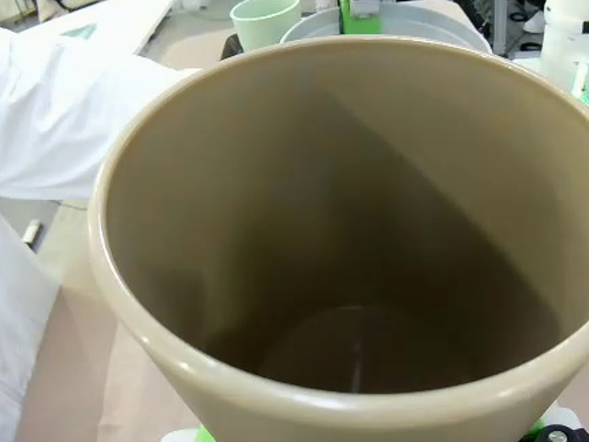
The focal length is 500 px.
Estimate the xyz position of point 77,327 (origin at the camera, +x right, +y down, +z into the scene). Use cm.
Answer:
(-23.3, 11.4, 49.0)

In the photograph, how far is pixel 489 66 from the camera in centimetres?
9.9

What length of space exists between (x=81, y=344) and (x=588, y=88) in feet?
2.906

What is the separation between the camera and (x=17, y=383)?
1.426ft

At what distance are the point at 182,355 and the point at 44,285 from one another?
1.788 ft

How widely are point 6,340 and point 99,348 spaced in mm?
99

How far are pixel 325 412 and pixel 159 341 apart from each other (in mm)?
22

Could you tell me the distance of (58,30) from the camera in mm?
1350

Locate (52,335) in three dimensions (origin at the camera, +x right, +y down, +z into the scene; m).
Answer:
(-0.264, 0.125, 0.488)

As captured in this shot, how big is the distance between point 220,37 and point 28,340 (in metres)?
0.704

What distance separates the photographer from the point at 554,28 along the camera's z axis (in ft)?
2.458

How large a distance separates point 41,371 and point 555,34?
92.3 centimetres

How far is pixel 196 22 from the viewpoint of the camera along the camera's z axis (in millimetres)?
3592

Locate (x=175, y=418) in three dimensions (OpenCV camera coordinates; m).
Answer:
(-0.101, 0.164, 0.387)

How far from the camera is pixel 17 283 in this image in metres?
0.468

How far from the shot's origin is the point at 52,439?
398mm

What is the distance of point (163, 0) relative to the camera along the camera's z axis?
1.315m

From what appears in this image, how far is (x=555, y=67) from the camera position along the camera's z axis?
790 millimetres
